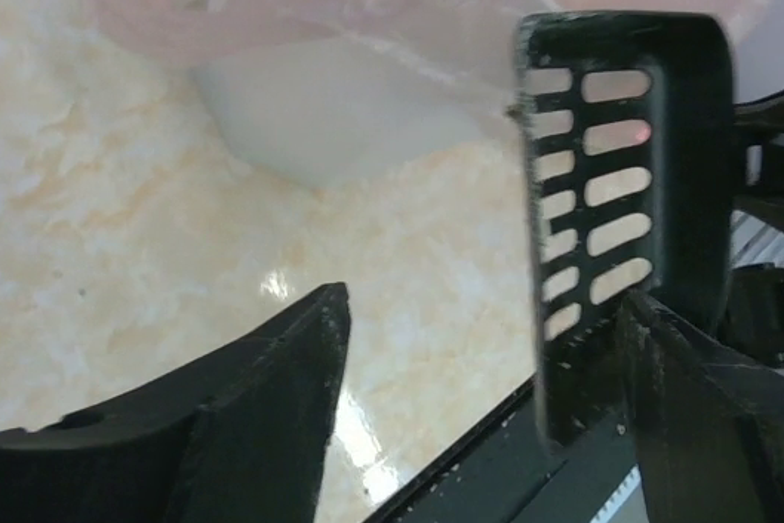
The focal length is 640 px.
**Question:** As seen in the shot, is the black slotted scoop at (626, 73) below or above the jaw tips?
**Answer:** above

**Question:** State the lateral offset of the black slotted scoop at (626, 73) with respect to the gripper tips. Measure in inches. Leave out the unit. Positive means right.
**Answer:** 2

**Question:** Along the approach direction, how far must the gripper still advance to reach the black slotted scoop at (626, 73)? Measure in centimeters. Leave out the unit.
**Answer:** 9

